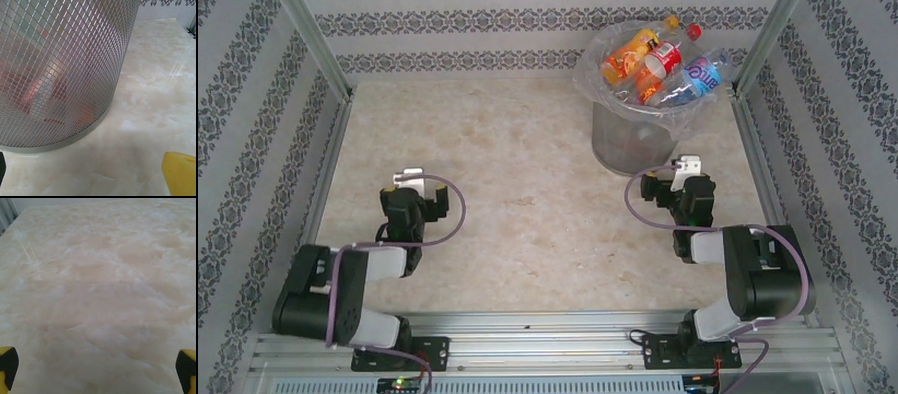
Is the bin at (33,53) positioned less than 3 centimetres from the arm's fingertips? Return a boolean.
False
